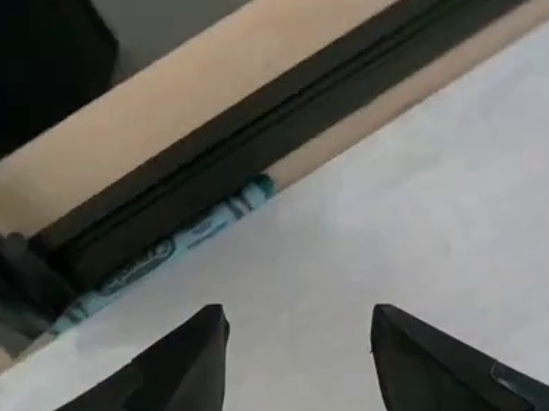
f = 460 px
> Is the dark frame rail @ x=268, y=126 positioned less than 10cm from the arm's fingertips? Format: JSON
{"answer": true}
